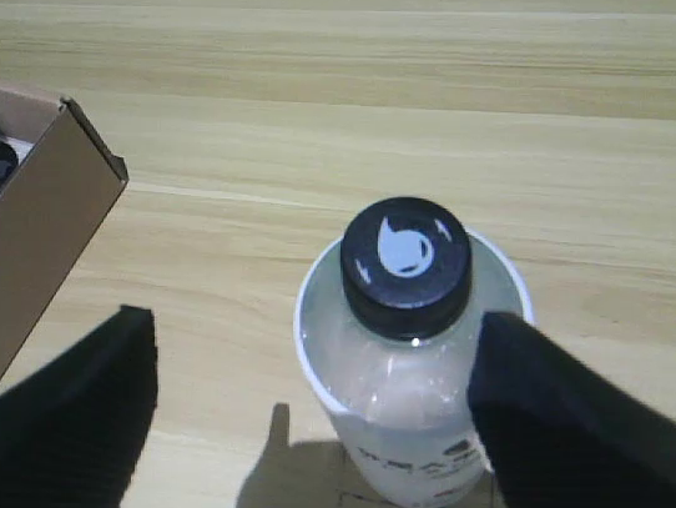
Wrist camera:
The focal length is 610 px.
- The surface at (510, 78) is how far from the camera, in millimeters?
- 399 millimeters
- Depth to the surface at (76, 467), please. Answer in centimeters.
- 8.6 centimeters
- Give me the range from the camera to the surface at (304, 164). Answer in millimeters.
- 388 millimeters
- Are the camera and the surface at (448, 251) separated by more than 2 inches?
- yes
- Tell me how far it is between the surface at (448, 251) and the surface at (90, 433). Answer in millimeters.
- 79 millimeters
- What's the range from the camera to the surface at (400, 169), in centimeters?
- 37.6 centimeters
